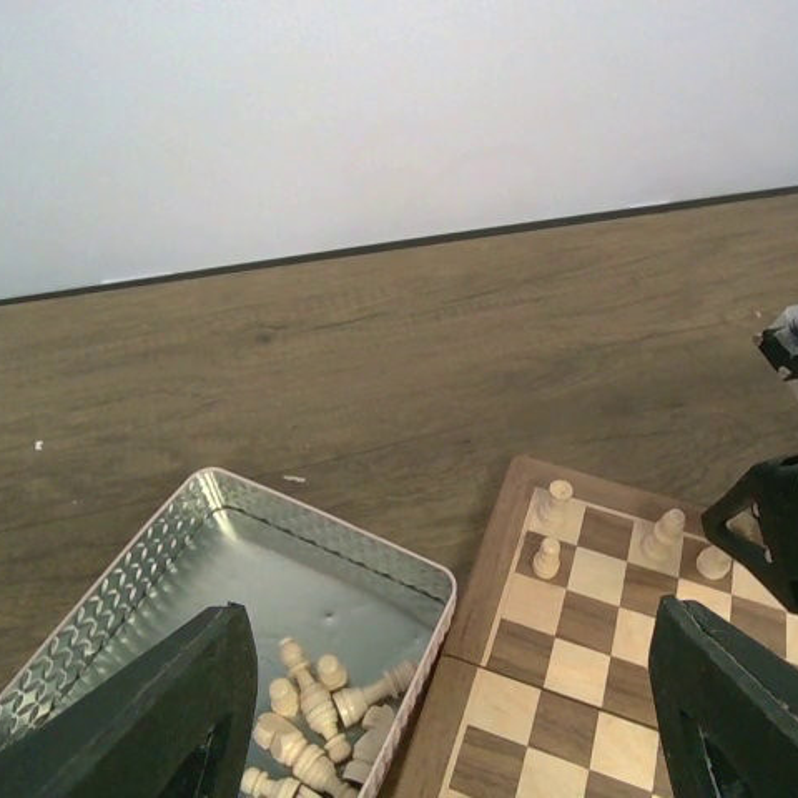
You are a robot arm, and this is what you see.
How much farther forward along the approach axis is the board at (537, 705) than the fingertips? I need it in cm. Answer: about 16 centimetres
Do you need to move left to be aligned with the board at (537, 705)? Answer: no
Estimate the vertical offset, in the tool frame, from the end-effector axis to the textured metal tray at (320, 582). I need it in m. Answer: down 0.19 metres
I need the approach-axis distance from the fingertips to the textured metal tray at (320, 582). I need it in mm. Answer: about 237 millimetres
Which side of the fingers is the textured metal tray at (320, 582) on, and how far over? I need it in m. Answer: left 0.08 metres
